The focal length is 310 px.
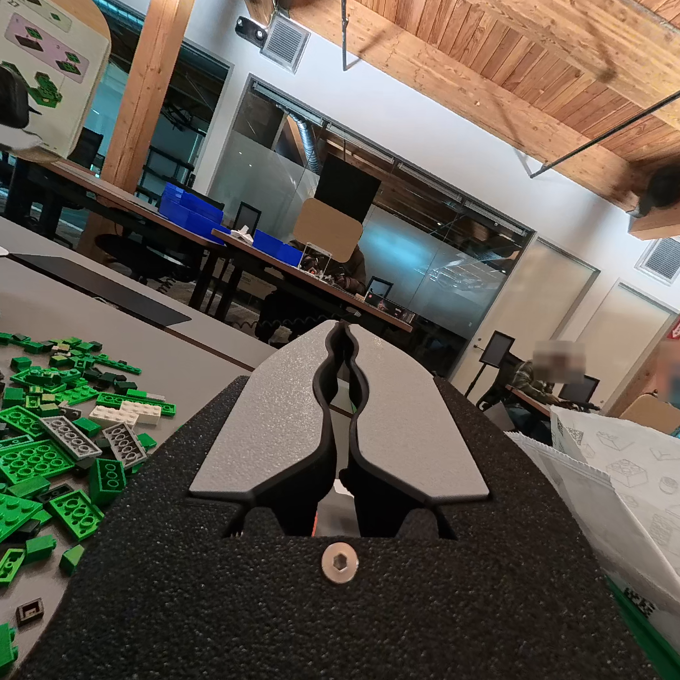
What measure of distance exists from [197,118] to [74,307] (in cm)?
439.4

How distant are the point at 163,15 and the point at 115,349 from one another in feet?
10.25

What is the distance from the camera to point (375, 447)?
72 millimetres

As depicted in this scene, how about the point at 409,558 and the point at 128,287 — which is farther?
the point at 128,287

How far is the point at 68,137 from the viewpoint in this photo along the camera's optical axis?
430 millimetres

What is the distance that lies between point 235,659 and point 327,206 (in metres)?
1.76

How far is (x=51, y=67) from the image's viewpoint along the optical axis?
416 millimetres

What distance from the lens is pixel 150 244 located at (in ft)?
7.63

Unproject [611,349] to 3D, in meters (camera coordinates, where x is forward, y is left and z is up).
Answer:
(3.980, -3.539, -0.125)

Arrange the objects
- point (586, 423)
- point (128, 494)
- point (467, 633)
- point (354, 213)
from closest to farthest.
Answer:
point (467, 633), point (128, 494), point (586, 423), point (354, 213)

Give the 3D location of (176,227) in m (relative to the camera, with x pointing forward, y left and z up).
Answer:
(1.640, 0.851, 0.583)

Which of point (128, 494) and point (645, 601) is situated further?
point (645, 601)

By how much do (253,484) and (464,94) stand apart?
448.3 centimetres

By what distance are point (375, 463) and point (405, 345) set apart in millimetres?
4110

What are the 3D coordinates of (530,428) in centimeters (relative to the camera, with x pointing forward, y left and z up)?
(226.6, -142.3, -66.0)

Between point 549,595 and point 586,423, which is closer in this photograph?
point 549,595

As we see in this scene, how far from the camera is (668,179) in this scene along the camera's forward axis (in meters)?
3.20

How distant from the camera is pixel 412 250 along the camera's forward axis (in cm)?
388.0

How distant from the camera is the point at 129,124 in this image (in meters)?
2.40

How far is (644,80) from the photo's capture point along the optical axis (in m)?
2.29

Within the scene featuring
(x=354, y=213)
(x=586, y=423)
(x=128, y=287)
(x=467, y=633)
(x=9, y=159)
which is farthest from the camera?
(x=9, y=159)

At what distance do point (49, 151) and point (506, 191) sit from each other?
4259mm

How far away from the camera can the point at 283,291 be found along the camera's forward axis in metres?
1.95
